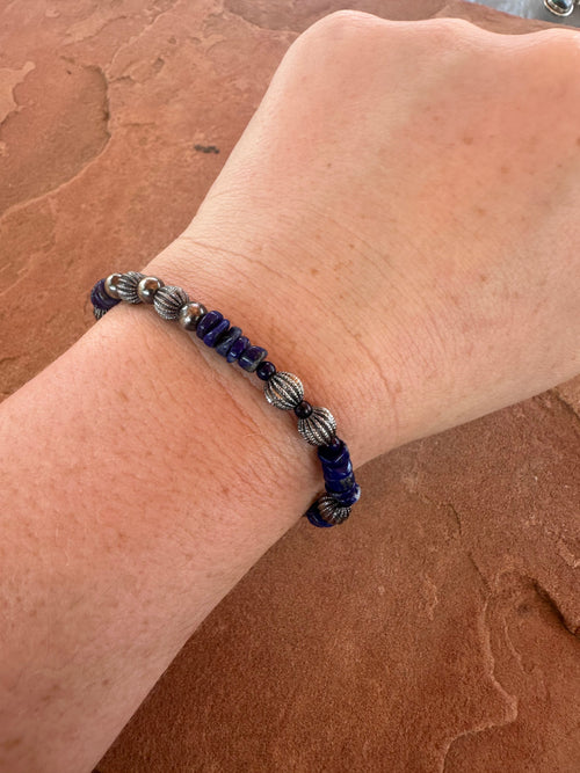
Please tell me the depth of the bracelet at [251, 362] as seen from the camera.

7.2 inches.

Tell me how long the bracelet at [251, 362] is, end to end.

2.4 inches.

